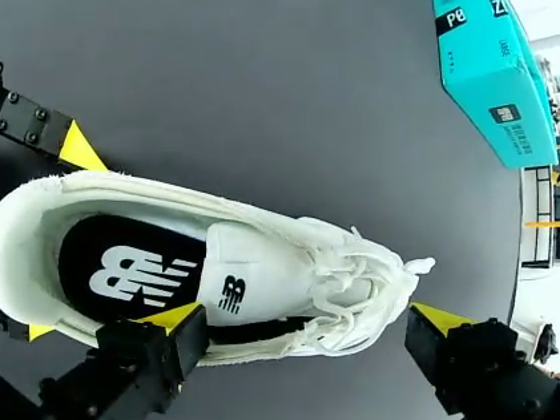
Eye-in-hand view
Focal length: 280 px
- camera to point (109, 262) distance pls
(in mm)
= 124
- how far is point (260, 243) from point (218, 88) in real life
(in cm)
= 13.7
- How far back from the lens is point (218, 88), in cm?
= 20.0
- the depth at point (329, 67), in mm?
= 255
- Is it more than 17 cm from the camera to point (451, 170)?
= Yes
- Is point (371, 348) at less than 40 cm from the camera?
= Yes
